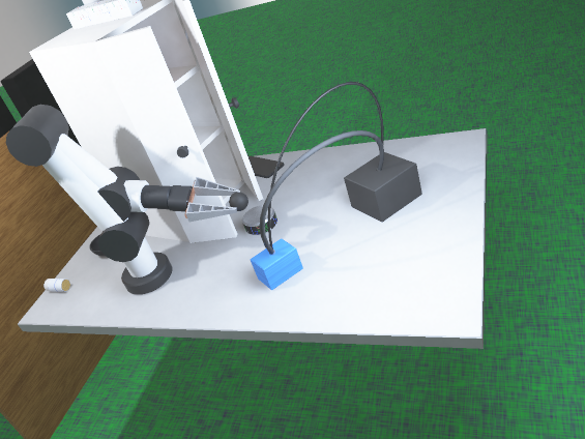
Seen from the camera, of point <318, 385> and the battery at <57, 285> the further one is point <318, 385>.
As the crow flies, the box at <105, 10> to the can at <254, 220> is 2ft.
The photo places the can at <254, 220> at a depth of 5ft.
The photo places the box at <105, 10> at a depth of 4ft.
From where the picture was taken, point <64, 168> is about 4ft away.
